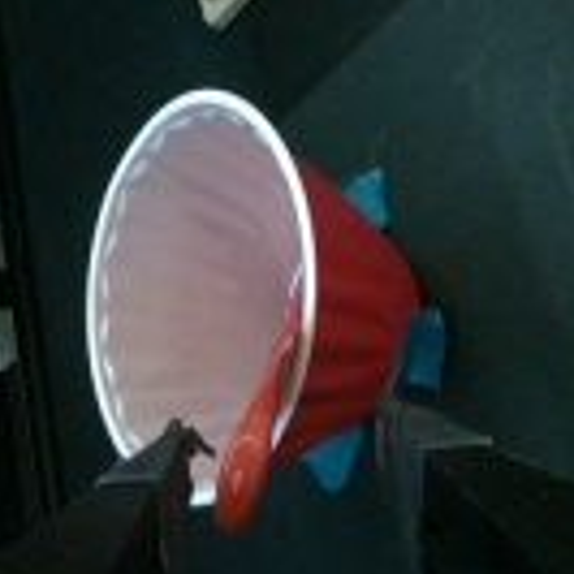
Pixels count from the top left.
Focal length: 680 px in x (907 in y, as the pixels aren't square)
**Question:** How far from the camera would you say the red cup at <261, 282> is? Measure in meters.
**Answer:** Close to 0.29 meters.

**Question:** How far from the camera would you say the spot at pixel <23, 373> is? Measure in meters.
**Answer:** Close to 0.43 meters.

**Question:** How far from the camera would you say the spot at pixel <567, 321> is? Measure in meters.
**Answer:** Close to 0.24 meters.

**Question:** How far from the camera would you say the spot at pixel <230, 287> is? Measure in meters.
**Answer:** Close to 0.28 meters.

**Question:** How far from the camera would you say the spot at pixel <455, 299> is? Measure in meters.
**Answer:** Close to 0.27 meters.

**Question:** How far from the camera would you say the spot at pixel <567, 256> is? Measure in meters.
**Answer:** Close to 0.25 meters.

